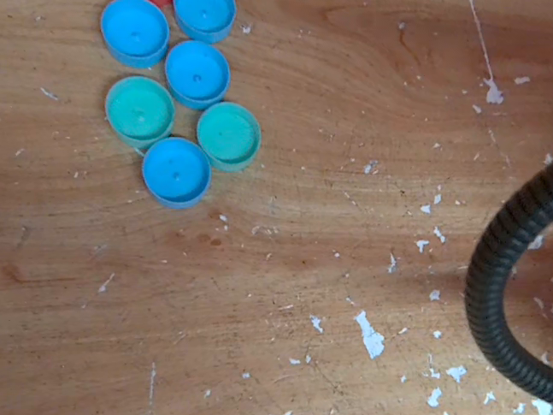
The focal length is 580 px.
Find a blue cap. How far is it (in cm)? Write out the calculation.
Position in the image: (132, 19)
Edge pixels: (102, 32), (168, 32)
Size in the image = 168 − 102 = 66 px
Actual size ≈ 2.7 cm
Distance from the camera = focal length × actual size / size in the image = 580 × 2.7 / 66 = 23.7 cm
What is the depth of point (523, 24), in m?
0.316
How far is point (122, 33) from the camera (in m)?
0.239
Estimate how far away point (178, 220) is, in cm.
23.7
